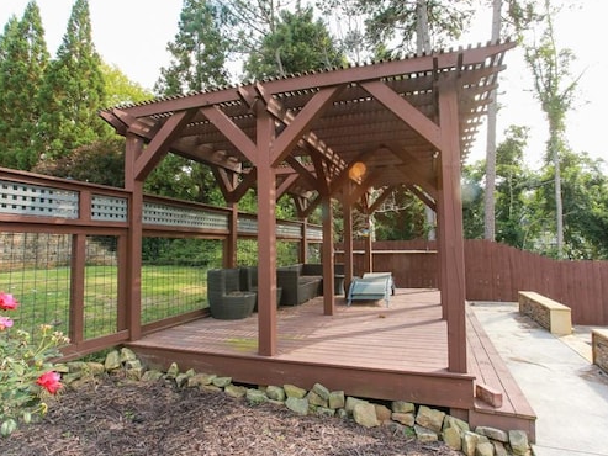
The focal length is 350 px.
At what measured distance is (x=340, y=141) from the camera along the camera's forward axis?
5.59 metres

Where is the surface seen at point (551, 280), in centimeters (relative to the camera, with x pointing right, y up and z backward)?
(632, -134, -887)

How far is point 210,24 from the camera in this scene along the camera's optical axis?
1425 centimetres

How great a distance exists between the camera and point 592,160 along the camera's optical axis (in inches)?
569

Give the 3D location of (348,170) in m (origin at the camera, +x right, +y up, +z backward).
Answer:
(0.74, 0.95, -5.74)

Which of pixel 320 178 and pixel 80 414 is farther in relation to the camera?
pixel 320 178

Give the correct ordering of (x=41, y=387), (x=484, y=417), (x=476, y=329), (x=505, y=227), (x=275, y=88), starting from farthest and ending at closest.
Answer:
(x=505, y=227), (x=476, y=329), (x=275, y=88), (x=484, y=417), (x=41, y=387)

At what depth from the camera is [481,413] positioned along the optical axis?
286cm

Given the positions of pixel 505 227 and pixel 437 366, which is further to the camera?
pixel 505 227

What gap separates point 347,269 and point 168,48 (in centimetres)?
1506

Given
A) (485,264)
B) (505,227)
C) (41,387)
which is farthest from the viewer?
(505,227)

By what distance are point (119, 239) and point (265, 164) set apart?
2.07m

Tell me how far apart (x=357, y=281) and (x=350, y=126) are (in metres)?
3.04

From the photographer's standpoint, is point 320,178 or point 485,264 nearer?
point 320,178

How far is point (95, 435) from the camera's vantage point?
2.82 meters

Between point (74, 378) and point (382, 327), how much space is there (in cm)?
369

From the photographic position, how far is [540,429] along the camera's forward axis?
3.02m

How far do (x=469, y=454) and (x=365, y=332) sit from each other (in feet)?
6.35

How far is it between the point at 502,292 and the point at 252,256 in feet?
24.9

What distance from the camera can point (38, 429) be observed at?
286 centimetres

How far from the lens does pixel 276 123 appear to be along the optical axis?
431 centimetres

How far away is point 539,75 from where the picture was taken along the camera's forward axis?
14413mm

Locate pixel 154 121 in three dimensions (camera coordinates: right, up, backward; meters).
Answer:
(-1.96, 1.40, -4.54)
